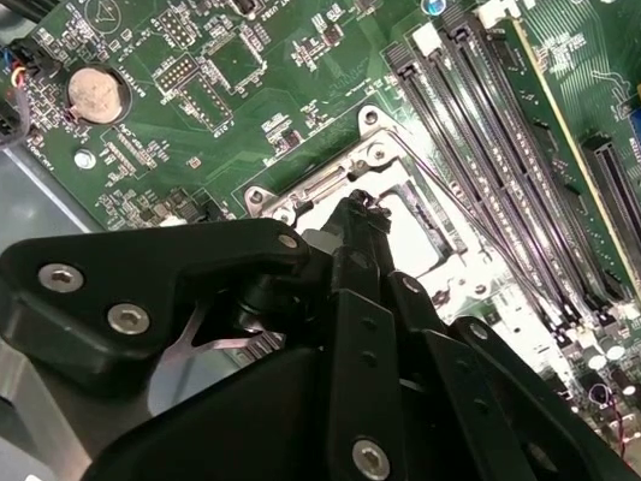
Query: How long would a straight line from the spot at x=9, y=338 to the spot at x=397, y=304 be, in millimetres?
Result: approximately 79 mm
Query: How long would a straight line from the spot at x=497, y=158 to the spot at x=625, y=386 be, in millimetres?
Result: approximately 139 mm
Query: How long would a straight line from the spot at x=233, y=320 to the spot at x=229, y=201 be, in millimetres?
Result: approximately 100 mm
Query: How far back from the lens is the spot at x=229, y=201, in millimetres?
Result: approximately 199 mm
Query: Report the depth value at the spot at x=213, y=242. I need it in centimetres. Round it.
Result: approximately 10 cm
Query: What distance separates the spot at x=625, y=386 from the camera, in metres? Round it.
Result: approximately 0.23 m
